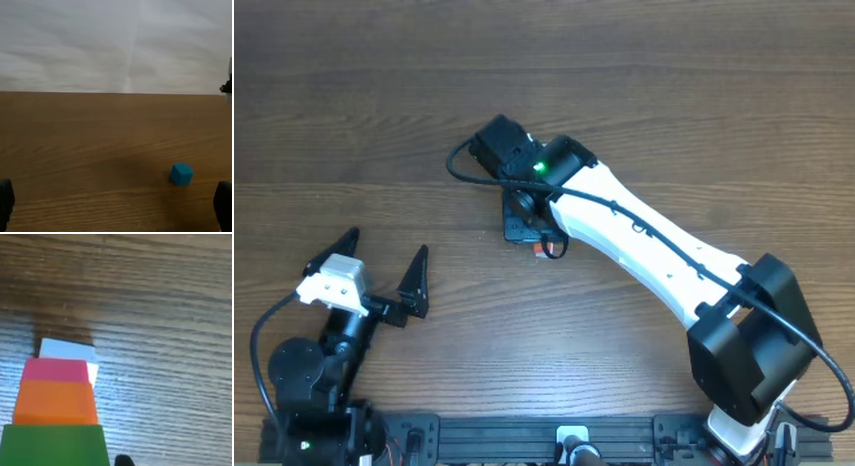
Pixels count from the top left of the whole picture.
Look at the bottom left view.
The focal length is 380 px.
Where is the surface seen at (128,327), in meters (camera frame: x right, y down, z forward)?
(0.005, -0.011, 0.189)

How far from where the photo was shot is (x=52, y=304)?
7.10 inches

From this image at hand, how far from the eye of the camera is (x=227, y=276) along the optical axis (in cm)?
18.8

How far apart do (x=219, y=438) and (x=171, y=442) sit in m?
0.026

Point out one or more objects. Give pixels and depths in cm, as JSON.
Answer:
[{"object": "pale cube", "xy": [66, 348], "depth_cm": 18.2}, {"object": "pink cube", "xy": [57, 371], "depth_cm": 13.7}, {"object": "orange cube", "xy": [54, 402], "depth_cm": 11.5}]

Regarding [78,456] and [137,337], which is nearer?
[78,456]

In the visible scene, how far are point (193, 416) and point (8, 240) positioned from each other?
0.128 meters

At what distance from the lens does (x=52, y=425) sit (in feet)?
0.320

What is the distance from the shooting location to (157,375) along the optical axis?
0.651 ft

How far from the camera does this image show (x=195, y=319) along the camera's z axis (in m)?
0.192

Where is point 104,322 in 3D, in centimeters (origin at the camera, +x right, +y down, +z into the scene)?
(-0.6, -1.3, 18.6)

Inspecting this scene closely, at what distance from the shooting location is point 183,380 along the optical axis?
20.1cm

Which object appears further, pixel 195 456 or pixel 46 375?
pixel 195 456

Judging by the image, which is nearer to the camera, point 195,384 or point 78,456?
point 78,456

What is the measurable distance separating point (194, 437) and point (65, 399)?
0.114 m

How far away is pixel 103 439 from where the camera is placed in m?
0.096

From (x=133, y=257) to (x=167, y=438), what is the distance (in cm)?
9.7

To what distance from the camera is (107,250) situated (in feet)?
0.581
